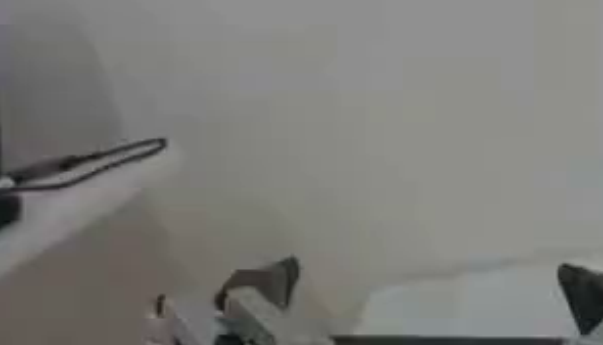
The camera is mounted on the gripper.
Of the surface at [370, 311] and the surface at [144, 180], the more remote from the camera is the surface at [370, 311].
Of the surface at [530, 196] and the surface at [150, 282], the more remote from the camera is the surface at [150, 282].
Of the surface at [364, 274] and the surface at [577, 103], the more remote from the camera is the surface at [364, 274].
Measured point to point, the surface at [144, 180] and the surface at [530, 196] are 37.0 centimeters apart.
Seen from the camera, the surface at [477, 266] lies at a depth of 70.7 centimeters.
